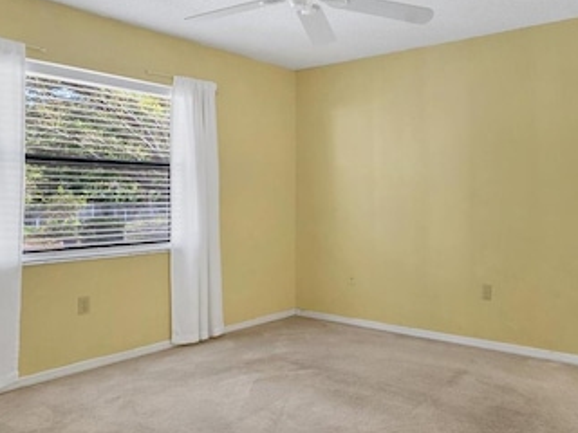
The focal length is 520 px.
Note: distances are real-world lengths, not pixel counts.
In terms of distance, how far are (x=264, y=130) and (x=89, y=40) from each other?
1.75 metres

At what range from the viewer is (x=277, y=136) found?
214 inches

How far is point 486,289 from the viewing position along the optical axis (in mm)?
4080

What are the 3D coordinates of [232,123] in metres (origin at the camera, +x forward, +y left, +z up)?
(5.02, 0.49, 0.88)

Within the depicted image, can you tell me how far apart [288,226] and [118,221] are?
1.77 meters

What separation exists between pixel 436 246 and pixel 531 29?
6.40 ft

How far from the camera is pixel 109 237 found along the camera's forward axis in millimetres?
4340

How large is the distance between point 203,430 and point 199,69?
10.0 ft

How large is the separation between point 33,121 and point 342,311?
3.05 meters

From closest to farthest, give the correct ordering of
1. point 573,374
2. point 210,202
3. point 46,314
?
point 573,374 < point 46,314 < point 210,202

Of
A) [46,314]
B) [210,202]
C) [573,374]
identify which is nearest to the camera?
[573,374]

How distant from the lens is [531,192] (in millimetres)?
3758

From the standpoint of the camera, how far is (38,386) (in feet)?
12.6

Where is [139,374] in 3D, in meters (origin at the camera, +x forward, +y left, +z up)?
(3.97, 1.00, -1.11)

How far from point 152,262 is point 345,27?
8.07 feet

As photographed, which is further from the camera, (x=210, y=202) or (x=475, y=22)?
(x=210, y=202)

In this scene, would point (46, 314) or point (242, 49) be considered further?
point (242, 49)

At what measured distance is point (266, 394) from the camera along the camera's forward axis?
341 cm

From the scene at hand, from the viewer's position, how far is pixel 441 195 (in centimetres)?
437

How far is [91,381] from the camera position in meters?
3.88

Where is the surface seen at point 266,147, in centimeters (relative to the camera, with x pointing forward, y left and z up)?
(533, 18, 71)

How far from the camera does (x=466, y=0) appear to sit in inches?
130
